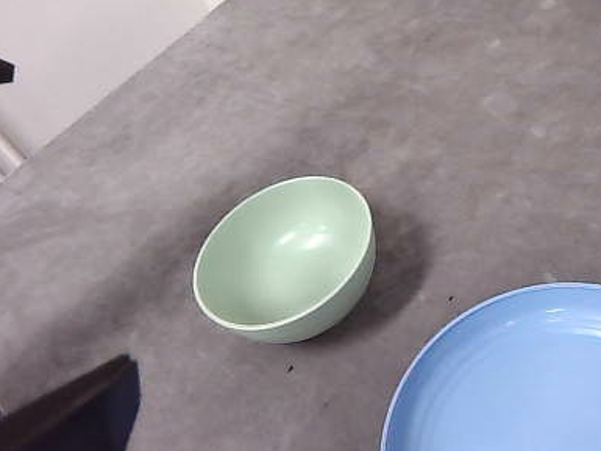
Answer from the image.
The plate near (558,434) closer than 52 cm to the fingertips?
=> Yes
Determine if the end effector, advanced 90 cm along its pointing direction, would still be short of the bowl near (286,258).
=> No
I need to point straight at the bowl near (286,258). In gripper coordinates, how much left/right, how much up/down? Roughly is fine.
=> Left by 9 cm / down by 17 cm
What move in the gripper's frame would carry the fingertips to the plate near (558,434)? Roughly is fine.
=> Right by 9 cm / down by 19 cm / forward by 22 cm
